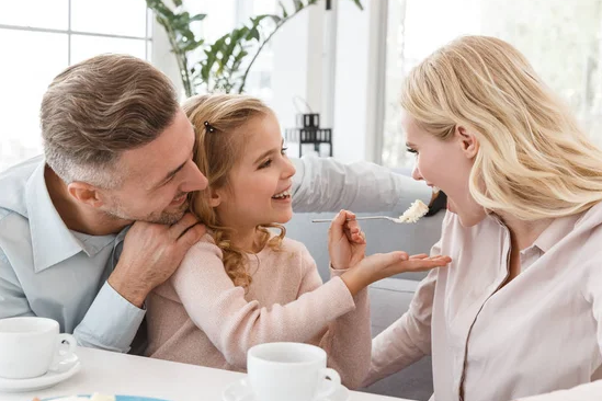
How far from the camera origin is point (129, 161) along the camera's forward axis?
4.54 ft

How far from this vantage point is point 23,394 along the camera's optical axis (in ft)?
3.43

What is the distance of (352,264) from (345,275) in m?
0.12

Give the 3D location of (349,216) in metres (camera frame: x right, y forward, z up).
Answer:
(0.09, 1.52, -0.03)

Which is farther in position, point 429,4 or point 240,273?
point 429,4

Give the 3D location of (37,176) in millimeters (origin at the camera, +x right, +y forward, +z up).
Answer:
(-487, 1434, 44)

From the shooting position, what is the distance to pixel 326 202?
2.48 meters

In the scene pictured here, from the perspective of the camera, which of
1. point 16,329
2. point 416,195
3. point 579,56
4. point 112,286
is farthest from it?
point 579,56

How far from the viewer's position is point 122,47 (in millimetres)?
3526

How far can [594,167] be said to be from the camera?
1.33 m

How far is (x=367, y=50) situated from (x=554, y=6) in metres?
1.03

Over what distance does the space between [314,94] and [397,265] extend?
9.84ft

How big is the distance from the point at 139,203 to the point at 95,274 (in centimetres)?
17

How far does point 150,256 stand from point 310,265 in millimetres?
400

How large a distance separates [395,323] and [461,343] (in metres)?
0.31

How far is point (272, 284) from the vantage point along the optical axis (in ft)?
5.09

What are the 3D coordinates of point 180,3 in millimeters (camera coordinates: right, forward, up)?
(-516, 3313, 842)

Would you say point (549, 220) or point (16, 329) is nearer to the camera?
point (16, 329)

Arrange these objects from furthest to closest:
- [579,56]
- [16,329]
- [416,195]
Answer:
[579,56] → [416,195] → [16,329]

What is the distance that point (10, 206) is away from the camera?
142 centimetres

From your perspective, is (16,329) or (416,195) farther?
(416,195)

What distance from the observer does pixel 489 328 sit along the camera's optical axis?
1396 millimetres

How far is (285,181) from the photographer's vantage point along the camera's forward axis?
157 centimetres
